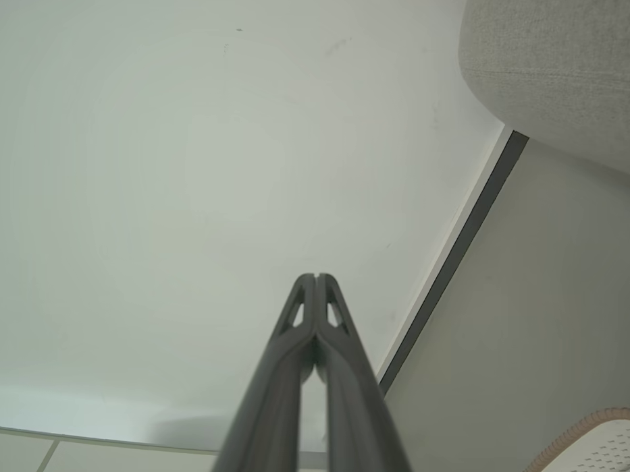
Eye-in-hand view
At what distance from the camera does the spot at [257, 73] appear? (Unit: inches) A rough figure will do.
Its depth is about 24 inches.
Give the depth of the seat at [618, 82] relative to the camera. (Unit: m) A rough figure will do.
Roughly 0.19 meters from the viewpoint.
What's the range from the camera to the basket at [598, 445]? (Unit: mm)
About 323 millimeters from the camera.
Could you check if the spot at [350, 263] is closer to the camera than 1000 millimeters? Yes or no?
Yes.
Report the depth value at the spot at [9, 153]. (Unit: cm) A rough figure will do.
62 centimeters.
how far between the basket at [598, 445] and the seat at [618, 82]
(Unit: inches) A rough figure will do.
Straight line: 15 inches.
